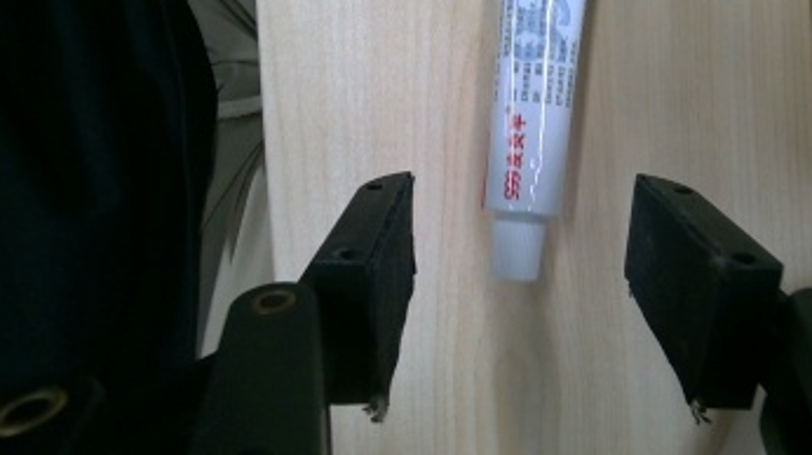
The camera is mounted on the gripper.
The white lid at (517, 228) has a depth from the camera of 5 inches.
